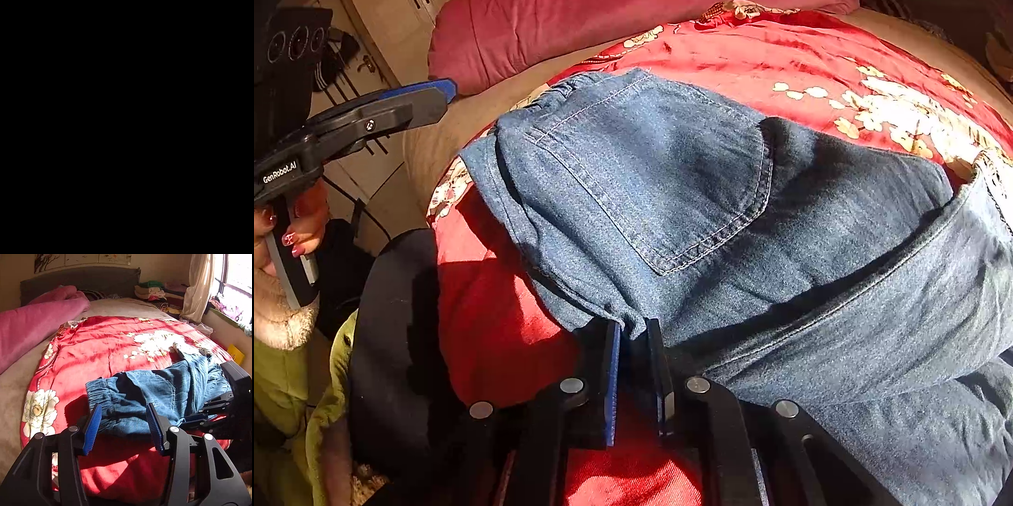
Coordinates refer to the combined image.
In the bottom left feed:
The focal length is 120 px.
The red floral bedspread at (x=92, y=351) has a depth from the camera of 35.8 cm.
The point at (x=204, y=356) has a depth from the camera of 36.7 cm.
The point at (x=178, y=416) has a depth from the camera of 22.2 cm.
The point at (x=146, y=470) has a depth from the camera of 15.4 cm.
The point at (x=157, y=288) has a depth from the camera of 141.1 cm.
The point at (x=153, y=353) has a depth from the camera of 38.0 cm.
